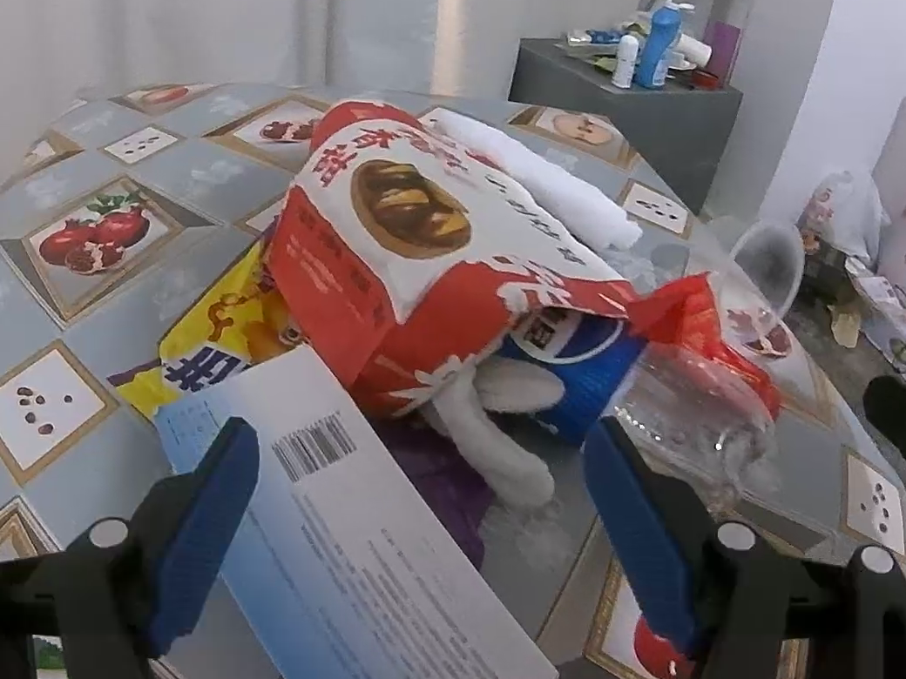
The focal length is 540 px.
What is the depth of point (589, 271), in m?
0.212
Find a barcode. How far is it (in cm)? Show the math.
Pixel: (325, 440)
Opposite edges: (281, 464), (345, 429)
Apparent size = sqrt((345 - 281)**2 + (464 - 429)**2) = 73 px
Actual size ~ 2.5 cm
Distance = focal length * actual size / apparent size = 540 * 2.5 / 73 = 18.5 cm
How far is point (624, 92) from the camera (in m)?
0.886
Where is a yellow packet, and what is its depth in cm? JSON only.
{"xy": [238, 323], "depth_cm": 24.7}
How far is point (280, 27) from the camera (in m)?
0.984
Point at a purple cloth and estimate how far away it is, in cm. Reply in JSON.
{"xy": [456, 492], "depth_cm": 20.5}
